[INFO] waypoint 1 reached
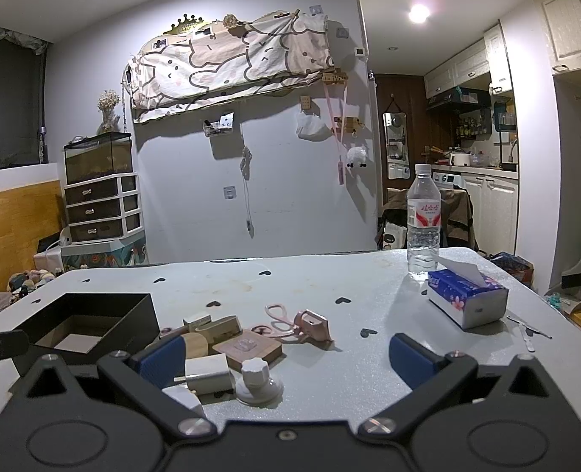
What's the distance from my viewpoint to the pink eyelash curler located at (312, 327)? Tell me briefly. About 0.40 m from the camera.
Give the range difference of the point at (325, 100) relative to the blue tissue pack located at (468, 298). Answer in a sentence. I'd say 0.92 m.
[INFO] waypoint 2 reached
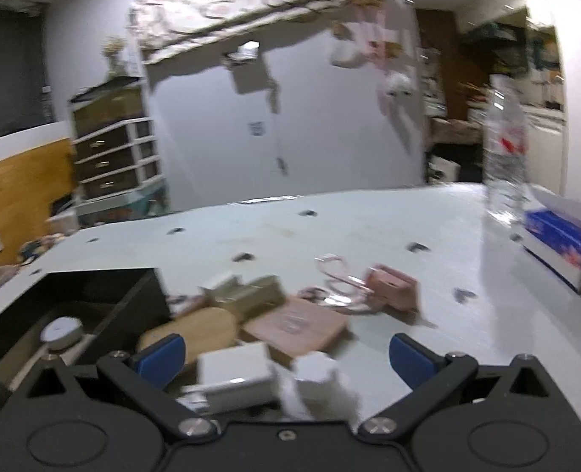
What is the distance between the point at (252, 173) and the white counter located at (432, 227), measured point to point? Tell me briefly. Somewhere around 1.01 m.
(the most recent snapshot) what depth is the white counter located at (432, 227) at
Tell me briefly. About 0.44 m.
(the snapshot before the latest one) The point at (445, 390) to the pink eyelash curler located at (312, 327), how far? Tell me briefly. Estimated: 0.35 m.
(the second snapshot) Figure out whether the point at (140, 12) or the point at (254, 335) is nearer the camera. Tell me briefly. The point at (254, 335), I think.
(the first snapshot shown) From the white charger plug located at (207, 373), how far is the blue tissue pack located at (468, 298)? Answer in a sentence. My estimate is 0.36 m.
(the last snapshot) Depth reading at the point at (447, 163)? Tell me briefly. About 1.10 m.
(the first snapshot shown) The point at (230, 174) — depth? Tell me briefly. Roughly 1.43 m.
